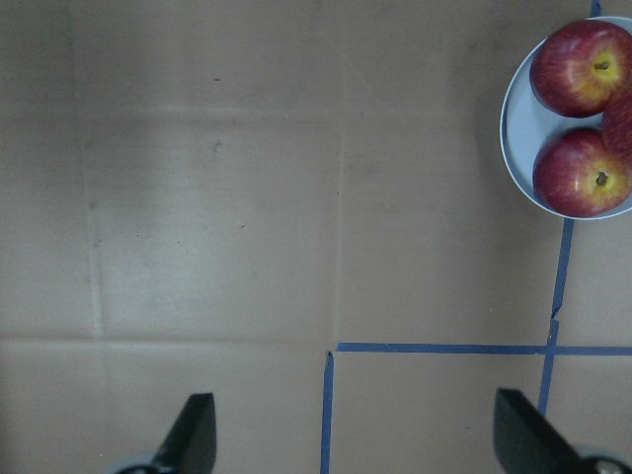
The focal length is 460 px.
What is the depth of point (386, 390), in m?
0.503
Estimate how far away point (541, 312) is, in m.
0.484
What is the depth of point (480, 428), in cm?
51.5
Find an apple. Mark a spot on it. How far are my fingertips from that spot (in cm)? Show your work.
Where the fingertips would meet: at (352, 403), depth ≈ 16.0 cm
Apple: at (583, 63), depth ≈ 36.3 cm
Ahead = object depth - fingertip depth = 36.3 - 16.0 = 20.3 cm
Right of the fingertips ≈ 19.9 cm
Down from the fingertips ≈ -19.7 cm
Distance = √(ahead² + right² + down²) = √(20.3² + 19.9² + (-19.7)²) = 34.6 cm
